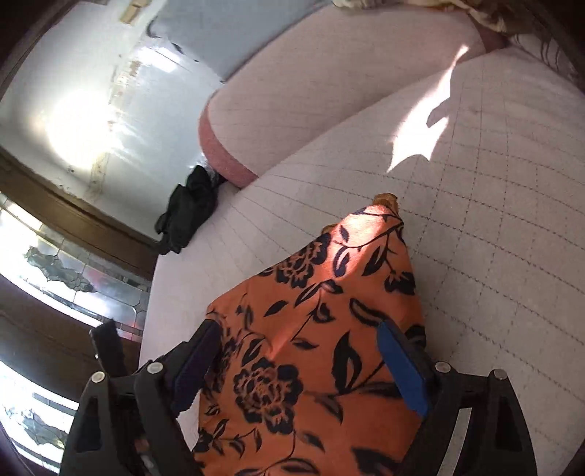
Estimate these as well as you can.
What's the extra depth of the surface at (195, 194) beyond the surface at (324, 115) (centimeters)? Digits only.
17
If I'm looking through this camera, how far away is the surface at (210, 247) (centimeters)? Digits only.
49
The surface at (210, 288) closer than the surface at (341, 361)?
No
